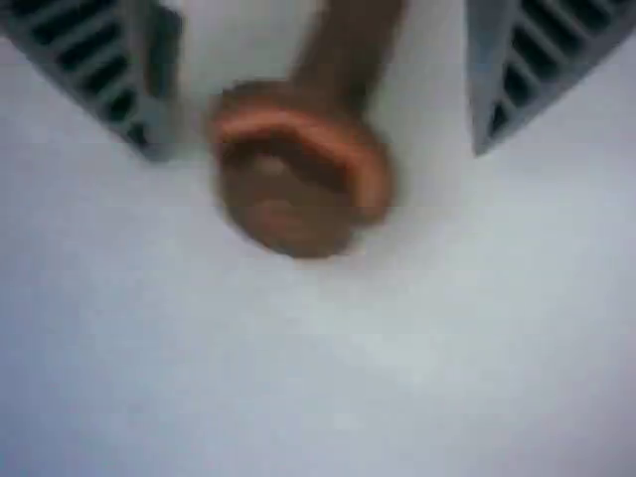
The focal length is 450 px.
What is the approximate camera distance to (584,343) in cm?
14.2

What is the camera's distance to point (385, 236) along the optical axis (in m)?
0.132

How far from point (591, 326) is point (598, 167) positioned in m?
0.051

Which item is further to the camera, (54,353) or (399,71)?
(54,353)

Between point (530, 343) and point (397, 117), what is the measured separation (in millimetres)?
84

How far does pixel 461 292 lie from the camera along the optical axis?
0.138m

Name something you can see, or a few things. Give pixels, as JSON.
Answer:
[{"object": "brown bolt", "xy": [297, 179]}]

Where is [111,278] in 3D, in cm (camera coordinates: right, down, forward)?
(-6.7, 1.3, 14.6)

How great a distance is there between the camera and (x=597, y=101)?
0.373 ft

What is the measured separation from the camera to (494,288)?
0.449 feet

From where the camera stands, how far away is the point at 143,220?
13.5cm

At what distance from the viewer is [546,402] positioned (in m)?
0.152

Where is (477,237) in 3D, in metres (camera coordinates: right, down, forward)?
(0.046, 0.000, 0.130)

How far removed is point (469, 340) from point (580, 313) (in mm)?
34

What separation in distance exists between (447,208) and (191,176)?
7.4cm

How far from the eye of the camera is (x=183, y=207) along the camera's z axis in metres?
0.132
